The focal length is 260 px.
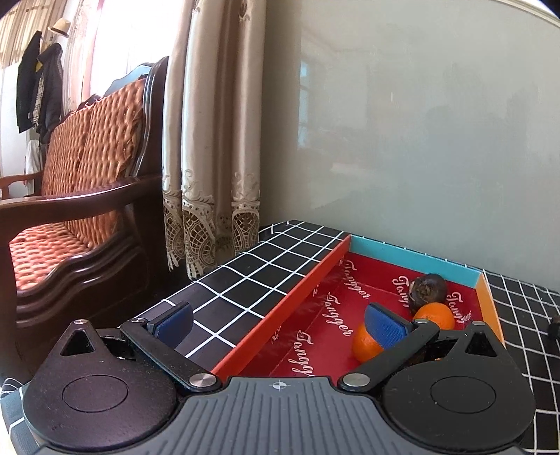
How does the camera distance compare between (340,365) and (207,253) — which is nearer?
(340,365)

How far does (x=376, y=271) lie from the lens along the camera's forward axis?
295 millimetres

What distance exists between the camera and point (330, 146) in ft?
1.596

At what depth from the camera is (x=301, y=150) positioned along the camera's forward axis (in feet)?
1.710

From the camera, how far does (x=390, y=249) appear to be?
0.281m

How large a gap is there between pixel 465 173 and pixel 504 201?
94mm

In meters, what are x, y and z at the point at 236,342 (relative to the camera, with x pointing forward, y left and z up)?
(0.215, 0.039, -0.087)

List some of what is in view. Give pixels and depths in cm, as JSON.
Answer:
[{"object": "red tray", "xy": [242, 345], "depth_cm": 13.7}]

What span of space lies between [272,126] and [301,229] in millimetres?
247

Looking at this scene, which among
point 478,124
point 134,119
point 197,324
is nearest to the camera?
point 197,324

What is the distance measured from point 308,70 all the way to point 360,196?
11.19 inches

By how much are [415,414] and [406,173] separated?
0.462 m

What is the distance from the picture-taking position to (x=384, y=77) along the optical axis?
38.6 centimetres

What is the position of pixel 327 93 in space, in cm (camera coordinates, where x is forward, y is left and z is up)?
(45.3, -9.2, 29.3)

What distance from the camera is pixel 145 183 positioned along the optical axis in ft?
1.757

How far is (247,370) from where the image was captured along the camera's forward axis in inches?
5.79

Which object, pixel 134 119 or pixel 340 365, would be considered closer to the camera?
pixel 340 365

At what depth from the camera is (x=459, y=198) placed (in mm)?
386
